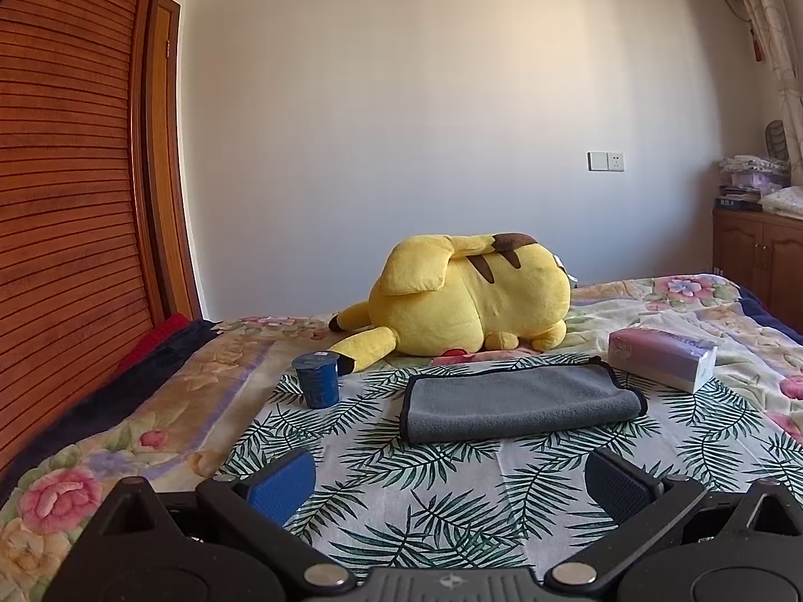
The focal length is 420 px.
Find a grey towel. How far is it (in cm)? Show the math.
Pixel: (523, 396)
Endpoints: (400, 413), (638, 389)
Size in pixels = √((638 − 400)² + (413 − 389)²) = 239 px
Real size ≈ 28.8 cm
Distance from the camera = focal length × real size / size in pixels = 420 × 28.8 / 239 = 50.6 cm
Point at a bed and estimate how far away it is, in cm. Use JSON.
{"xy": [167, 415], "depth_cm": 53.2}
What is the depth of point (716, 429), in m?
0.427
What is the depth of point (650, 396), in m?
0.522
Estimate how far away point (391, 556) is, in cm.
30.9
